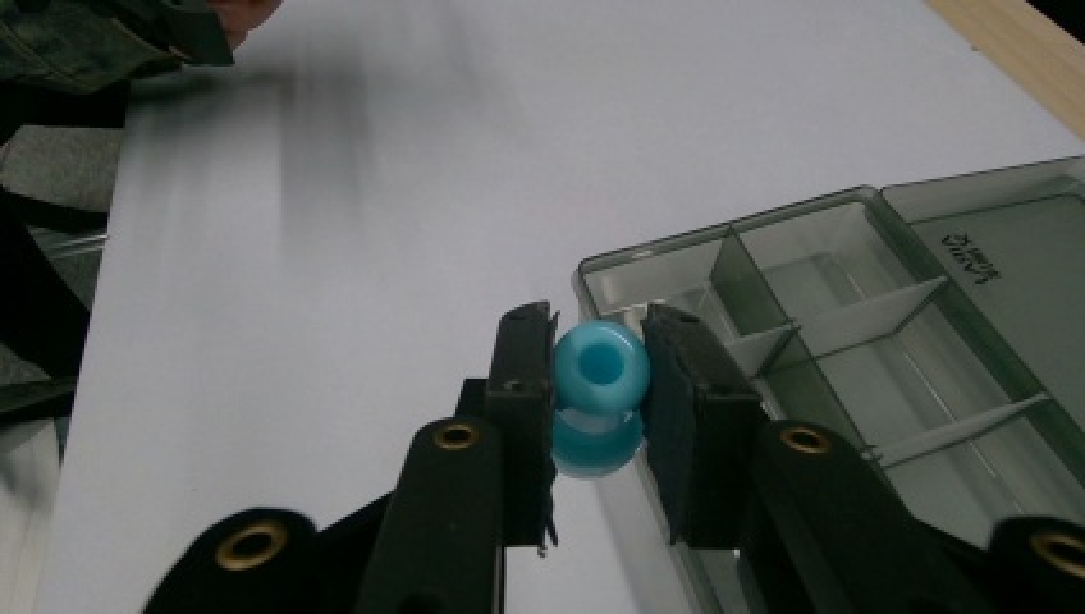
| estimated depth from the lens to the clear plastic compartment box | 9in |
